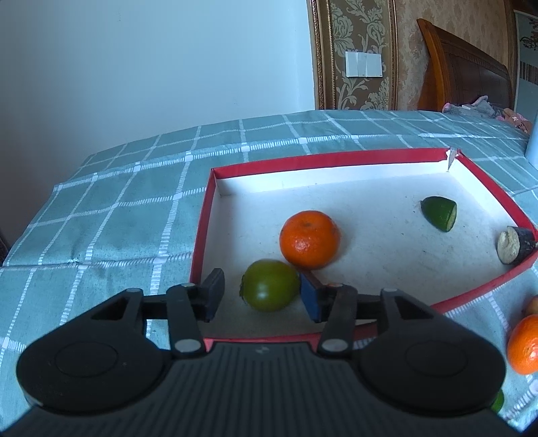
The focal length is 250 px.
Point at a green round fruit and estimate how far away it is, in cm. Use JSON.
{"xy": [269, 290], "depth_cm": 14.3}
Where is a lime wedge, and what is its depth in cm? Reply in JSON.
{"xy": [439, 212], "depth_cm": 19.0}
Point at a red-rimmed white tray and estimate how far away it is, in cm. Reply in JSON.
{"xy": [336, 158], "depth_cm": 26.6}
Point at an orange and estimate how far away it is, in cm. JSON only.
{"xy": [309, 239], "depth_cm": 16.8}
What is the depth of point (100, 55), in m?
0.483
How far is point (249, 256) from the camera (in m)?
0.202
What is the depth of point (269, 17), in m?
0.592
